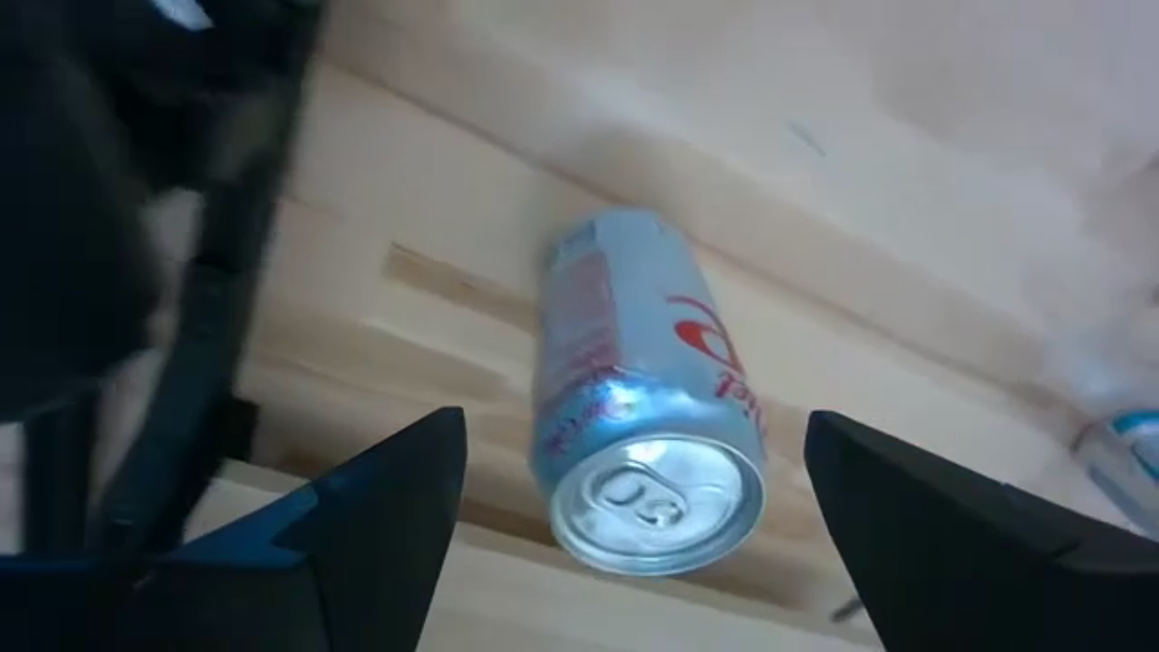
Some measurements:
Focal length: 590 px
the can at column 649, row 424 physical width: 2.2 inches.
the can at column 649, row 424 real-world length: 4.8 inches.
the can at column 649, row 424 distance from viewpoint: 5.3 inches.
